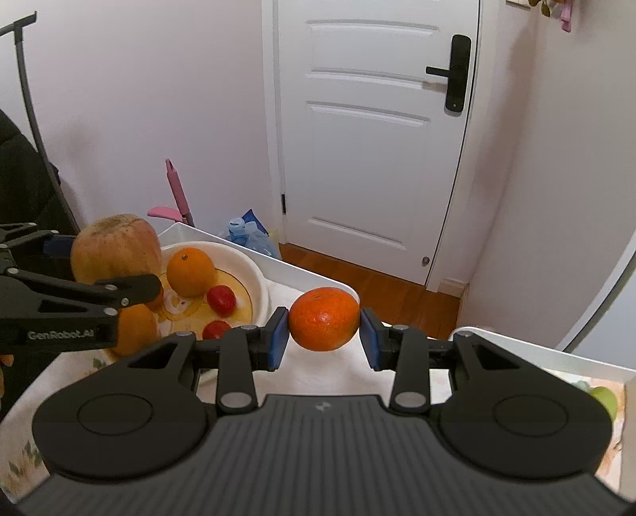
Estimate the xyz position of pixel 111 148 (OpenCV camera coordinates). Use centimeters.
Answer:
(-57.6, -27.2, 62.7)

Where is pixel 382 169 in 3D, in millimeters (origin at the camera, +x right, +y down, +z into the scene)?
(244, -310, 1137)

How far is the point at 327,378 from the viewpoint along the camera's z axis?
0.847 ft

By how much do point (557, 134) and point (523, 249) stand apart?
0.287 m

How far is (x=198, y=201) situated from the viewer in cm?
102.6

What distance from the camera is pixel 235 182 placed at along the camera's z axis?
46.78 inches

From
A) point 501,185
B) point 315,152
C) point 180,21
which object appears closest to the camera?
point 180,21

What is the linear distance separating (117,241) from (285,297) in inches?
8.26

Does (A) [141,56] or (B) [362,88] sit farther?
(B) [362,88]

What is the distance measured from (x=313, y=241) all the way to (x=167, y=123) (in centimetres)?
95.6

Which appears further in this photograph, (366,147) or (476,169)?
(366,147)

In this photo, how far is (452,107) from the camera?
2.823 ft

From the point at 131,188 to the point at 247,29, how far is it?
0.744 meters

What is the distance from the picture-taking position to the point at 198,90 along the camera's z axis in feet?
2.741

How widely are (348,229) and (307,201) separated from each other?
23.5 centimetres

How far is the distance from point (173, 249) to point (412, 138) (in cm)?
93.5

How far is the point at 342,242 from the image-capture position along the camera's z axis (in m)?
1.462

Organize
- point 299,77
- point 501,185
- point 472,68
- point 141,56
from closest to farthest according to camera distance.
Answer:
point 141,56, point 472,68, point 501,185, point 299,77

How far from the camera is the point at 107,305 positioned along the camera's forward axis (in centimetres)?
12.3

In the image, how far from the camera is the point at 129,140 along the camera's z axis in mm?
674

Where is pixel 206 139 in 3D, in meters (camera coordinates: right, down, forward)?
(-0.413, -0.386, 0.958)

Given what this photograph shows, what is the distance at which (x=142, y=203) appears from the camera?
0.790 meters
